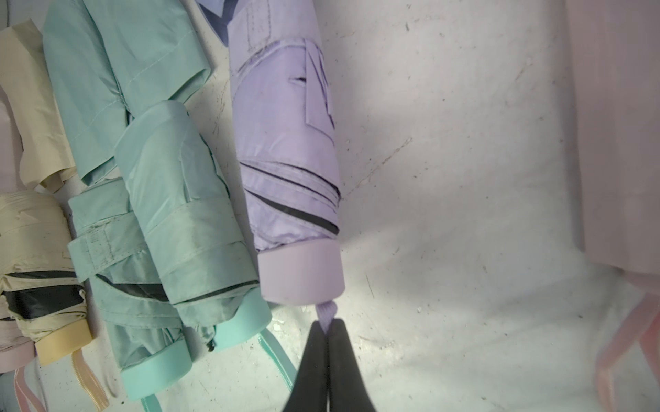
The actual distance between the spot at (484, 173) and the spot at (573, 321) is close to 7.6 centimetres.
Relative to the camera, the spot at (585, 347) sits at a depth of 10.8 centimetres.
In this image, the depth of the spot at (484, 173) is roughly 12.3 centimetres.
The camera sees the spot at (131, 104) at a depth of 20.2 centimetres.
